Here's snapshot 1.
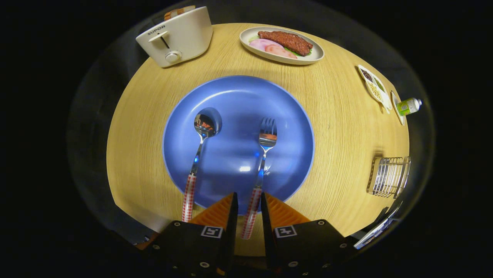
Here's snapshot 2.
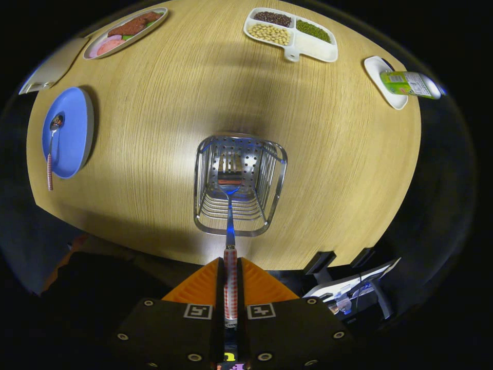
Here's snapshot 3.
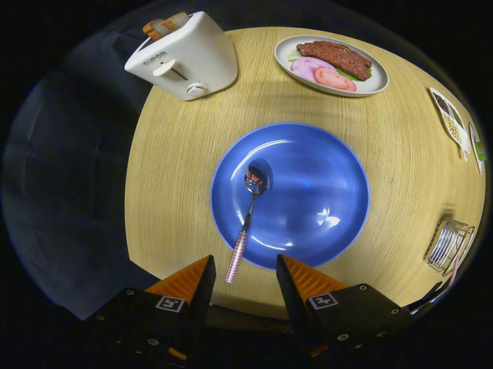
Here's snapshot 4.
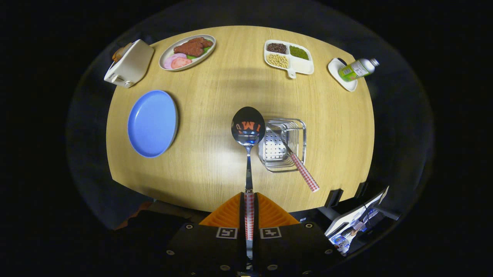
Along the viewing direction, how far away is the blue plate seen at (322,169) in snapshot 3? 197 millimetres
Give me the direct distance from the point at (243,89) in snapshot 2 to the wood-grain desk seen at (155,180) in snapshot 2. 196 millimetres
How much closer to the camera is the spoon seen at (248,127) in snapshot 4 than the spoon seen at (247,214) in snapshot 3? 80 millimetres
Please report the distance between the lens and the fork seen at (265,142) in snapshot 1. 161 millimetres
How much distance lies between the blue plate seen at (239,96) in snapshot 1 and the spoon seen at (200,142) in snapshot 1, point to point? 94 millimetres
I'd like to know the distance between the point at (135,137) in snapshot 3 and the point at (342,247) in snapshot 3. 456 millimetres
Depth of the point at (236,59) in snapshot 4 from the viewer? 276 millimetres
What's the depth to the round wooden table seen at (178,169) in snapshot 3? 274 millimetres
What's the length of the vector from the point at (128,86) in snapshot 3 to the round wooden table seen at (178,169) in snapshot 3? 586 millimetres
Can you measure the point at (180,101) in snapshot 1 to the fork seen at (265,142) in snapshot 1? 135 millimetres
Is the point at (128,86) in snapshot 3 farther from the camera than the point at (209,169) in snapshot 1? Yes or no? yes
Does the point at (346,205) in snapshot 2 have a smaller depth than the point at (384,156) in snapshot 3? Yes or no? no
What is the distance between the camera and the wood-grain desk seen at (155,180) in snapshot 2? 229 millimetres
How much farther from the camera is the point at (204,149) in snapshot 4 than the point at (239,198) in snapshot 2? 57 millimetres
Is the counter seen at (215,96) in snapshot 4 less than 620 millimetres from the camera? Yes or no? yes
